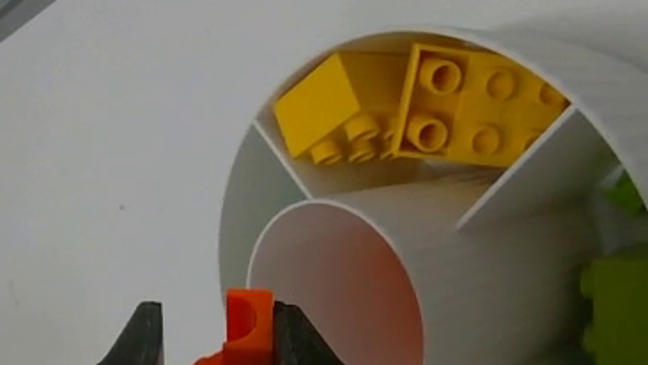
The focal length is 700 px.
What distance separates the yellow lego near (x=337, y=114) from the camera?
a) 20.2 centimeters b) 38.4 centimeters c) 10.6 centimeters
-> a
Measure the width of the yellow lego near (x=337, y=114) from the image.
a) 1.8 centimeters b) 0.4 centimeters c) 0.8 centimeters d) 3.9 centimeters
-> d
